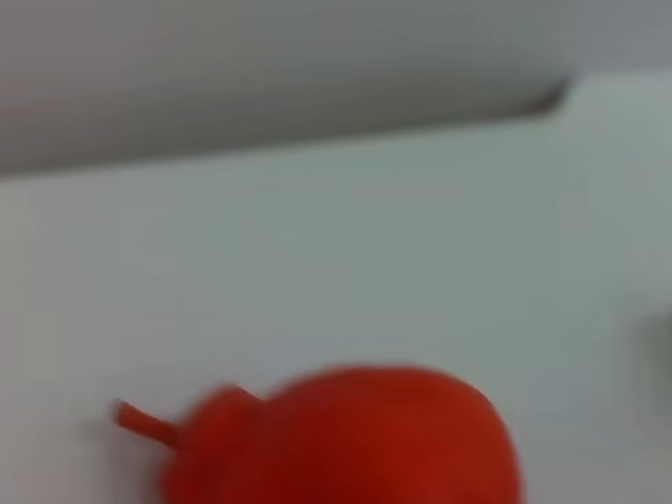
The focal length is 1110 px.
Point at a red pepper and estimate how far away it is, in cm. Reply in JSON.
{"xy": [362, 484], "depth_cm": 24.4}
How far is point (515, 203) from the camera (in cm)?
44.0
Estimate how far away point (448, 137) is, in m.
0.456
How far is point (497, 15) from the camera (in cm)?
45.4
